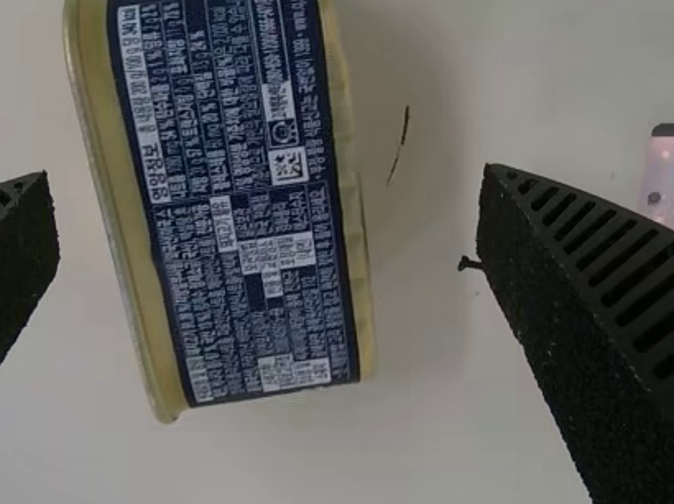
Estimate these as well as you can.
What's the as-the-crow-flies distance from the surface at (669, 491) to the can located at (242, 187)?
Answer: Around 0.085 m.
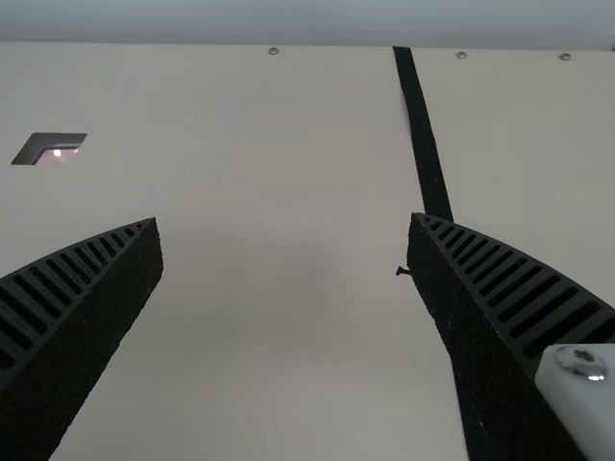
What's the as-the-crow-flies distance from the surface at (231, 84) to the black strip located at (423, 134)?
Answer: Around 0.245 m.
